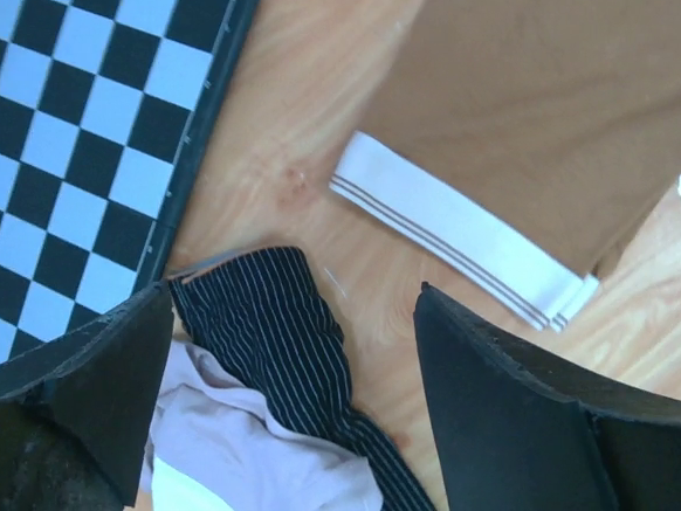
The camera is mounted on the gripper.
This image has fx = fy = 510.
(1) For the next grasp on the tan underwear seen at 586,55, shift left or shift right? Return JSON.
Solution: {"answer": "right"}
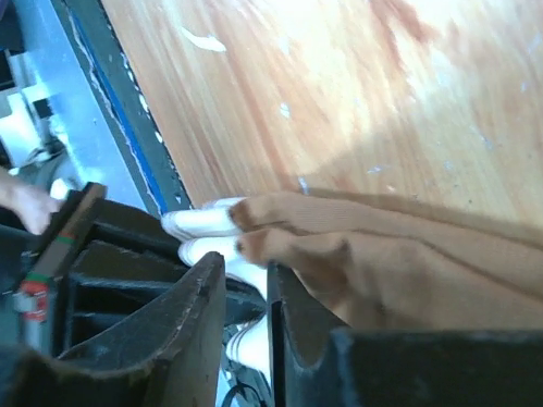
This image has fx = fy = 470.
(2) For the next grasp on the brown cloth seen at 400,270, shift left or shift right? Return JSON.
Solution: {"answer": "right"}
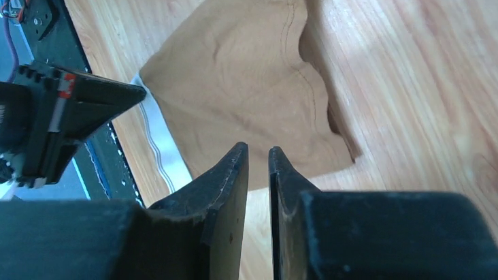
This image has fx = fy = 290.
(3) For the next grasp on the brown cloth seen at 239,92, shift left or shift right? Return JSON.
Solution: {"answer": "left"}
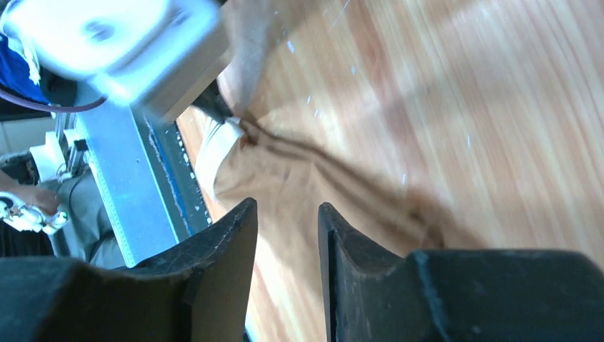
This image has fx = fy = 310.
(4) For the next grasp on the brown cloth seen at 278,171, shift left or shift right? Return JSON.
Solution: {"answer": "left"}
